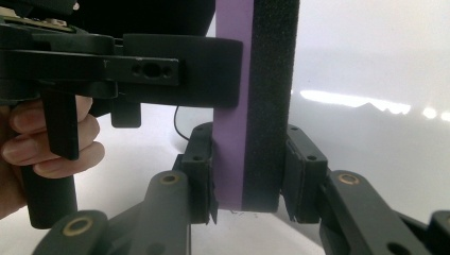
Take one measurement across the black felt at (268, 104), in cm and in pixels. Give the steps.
Actual size: about 1.3 cm
Endpoints: (248, 103), (288, 106)
Size in the image = sqrt((288 - 248)^2 + (106 - 103)^2) = 40 px
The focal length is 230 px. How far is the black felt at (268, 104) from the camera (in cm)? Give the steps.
Depth = focal length * actual size / size in the image = 230 * 1.3 / 40 = 7.5 cm
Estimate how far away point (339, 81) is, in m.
0.188
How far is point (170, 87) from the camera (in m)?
0.080
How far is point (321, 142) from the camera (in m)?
0.186
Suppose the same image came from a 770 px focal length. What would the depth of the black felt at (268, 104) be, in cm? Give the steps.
Depth = focal length * actual size / size in the image = 770 * 1.3 / 40 = 25.0 cm
